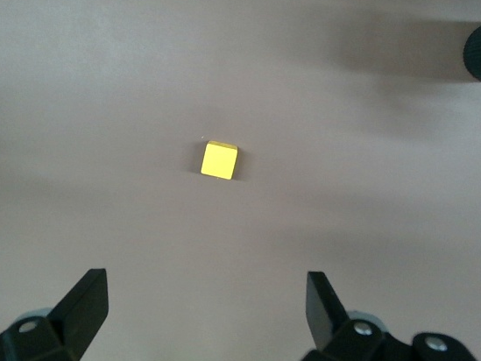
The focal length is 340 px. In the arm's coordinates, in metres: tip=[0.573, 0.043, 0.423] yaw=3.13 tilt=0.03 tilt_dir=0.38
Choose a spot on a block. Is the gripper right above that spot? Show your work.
Block: pixel (219, 161)
Going straight down, the gripper lands at: (229, 164)
Gap right in the picture ≈ -0.016 m
Gap up in the picture ≈ 0.004 m
Picture right, in the arm's axes = (cos(yaw), sin(yaw)) = (cos(3.13), sin(3.13)) = (-1.000, 0.012)
Picture up, in the arm's axes = (-sin(yaw), cos(yaw)) = (-0.012, -1.000)
Move = gap right × picture right + gap up × picture up = -0.016 × (-1.000, 0.012) + 0.004 × (-0.012, -1.000) = (0.016, -0.004) m
Target = tip + move = (0.573, 0.043) + (0.016, -0.004) = (0.589, 0.039) m
Length of the move = √(0.016² + (-0.004)²) = 0.016 m
Lined up (within 0.02 m)? 0.016 < 0.02, so yes
